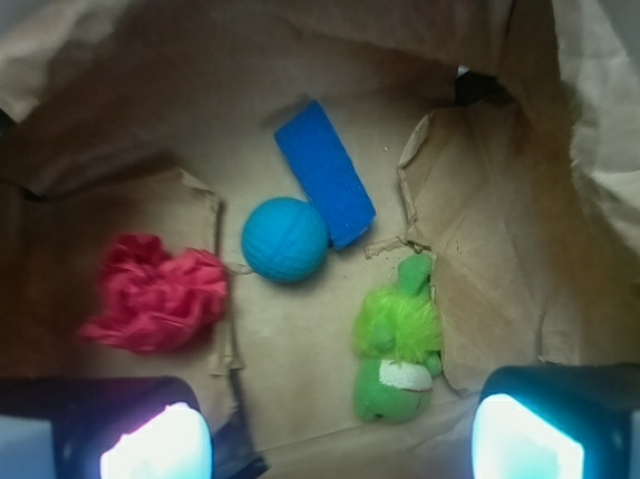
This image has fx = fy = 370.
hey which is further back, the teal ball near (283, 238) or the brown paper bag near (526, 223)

My answer is the brown paper bag.

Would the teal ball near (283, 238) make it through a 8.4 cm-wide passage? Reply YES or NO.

YES.

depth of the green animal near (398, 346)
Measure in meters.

Somewhere near 0.16 m.

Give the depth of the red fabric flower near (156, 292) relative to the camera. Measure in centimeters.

Looks like 14 cm.

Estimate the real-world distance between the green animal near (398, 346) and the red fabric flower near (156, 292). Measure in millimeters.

Estimated: 102 mm.

